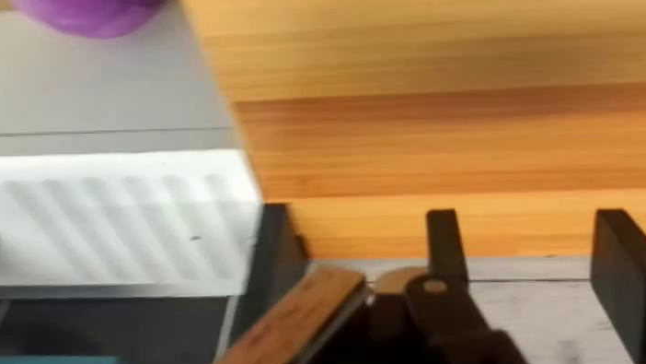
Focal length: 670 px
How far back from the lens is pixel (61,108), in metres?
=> About 0.294 m from the camera.
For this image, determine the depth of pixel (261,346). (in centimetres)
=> Pixel (261,346) sits about 11.0 cm away.
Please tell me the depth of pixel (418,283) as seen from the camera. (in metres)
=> Around 0.127 m.
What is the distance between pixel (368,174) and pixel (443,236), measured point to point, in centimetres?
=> 10.0 cm or so.
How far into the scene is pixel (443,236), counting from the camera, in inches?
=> Estimated at 5.9 in.
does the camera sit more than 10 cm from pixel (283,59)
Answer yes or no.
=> Yes
